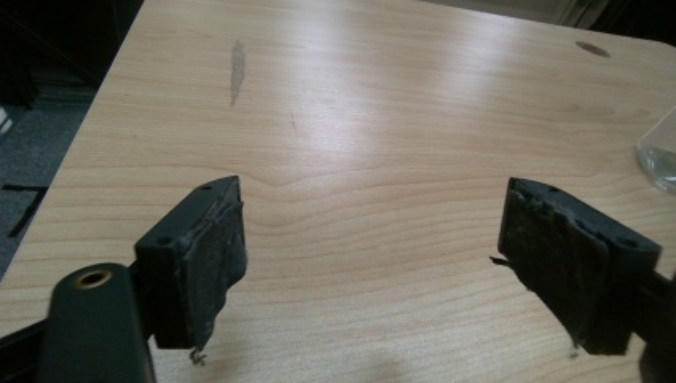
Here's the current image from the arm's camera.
Of the point at 459,42 and the table at 359,144, which sits deeper in the scene? Use a full sentence.
Answer:
Seen from the camera, of the point at 459,42 and the table at 359,144 the further one is the point at 459,42.
